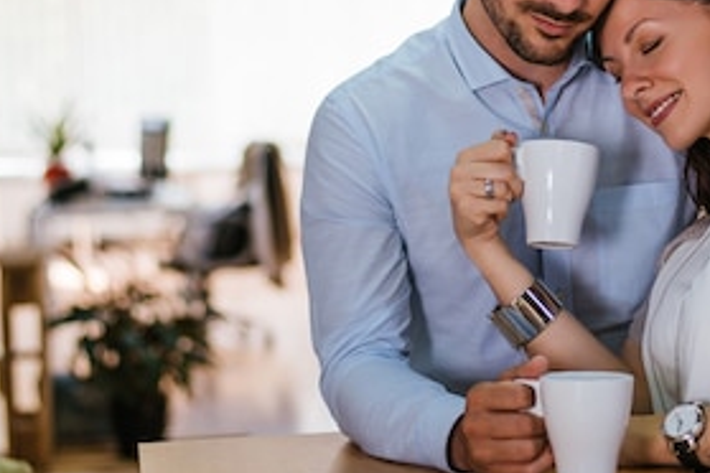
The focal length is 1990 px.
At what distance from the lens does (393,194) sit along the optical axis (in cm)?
218

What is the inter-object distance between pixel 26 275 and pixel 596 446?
4.83 meters

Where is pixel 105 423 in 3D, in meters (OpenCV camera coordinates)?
(-0.83, 0.62, 6.68)

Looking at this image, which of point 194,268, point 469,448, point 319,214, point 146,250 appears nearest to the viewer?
point 469,448

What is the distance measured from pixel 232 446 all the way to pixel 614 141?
1.82 ft

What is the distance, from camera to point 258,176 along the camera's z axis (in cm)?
898

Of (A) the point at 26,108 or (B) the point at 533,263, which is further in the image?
(A) the point at 26,108

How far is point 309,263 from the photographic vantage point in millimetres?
2167

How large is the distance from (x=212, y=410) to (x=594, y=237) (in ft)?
18.4

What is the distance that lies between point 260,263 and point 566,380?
7454mm

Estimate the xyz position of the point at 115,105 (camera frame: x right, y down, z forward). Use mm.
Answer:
(-1578, -865, 13138)

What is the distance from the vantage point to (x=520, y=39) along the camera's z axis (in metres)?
2.09

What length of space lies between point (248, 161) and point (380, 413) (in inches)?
286

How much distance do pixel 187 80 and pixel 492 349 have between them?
1109 centimetres

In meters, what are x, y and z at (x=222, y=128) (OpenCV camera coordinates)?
(-0.87, -0.71, 13.16)

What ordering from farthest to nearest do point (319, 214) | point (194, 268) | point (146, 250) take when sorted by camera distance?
point (146, 250)
point (194, 268)
point (319, 214)

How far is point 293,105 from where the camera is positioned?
13296mm

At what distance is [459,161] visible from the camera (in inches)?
77.4

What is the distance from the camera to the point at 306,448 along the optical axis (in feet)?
6.81

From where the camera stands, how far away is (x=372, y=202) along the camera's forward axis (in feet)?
7.12

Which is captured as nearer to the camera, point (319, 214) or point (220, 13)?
point (319, 214)

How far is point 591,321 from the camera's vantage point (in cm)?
223

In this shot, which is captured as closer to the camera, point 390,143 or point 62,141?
point 390,143
